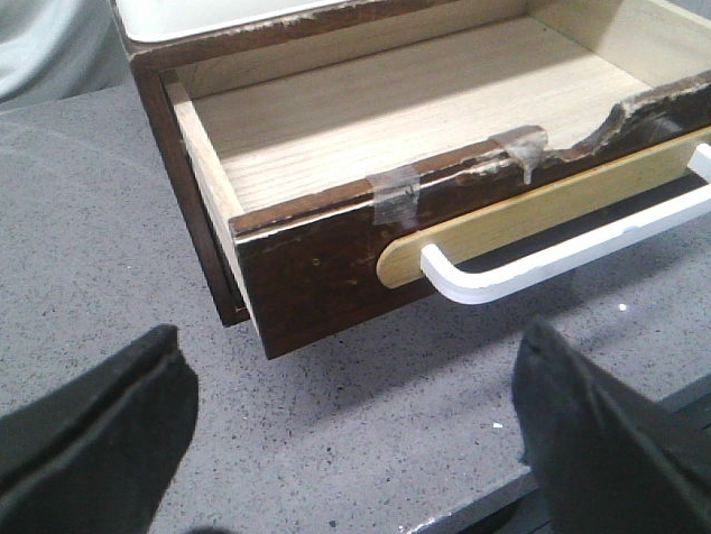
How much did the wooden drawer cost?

The photo can't show what the drawer cost, so I can't tell.

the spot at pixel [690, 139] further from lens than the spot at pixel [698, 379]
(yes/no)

No.

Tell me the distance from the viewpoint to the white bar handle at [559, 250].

Estimated at 229 millimeters.

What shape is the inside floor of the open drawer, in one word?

Rectangular

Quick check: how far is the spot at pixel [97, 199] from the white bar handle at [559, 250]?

I get 452 millimeters.

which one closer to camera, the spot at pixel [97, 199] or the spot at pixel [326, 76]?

I'd say the spot at pixel [326, 76].

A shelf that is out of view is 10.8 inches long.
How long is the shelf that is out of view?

10.8 inches

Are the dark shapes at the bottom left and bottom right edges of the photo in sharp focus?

No, they are blurry and out of focus.

